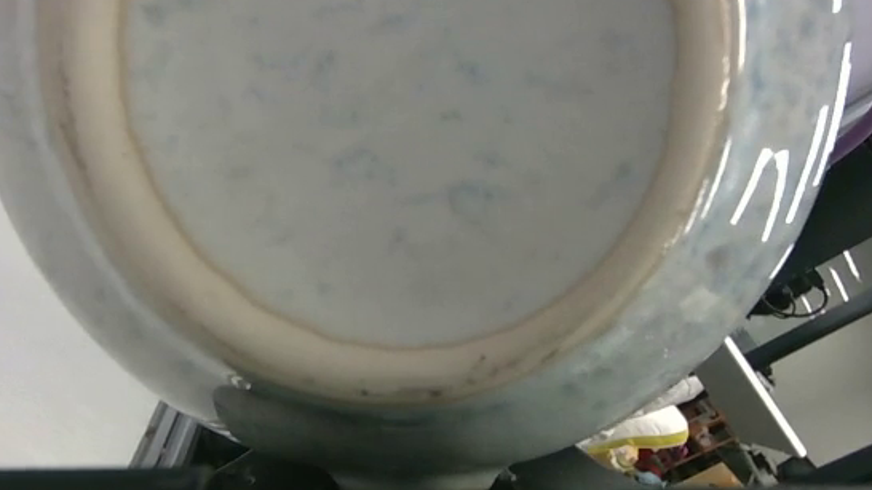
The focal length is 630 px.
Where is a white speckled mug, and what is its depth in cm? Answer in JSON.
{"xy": [435, 174], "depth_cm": 7.4}
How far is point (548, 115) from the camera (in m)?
0.073
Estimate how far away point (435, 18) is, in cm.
7.3
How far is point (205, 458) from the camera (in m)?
0.504
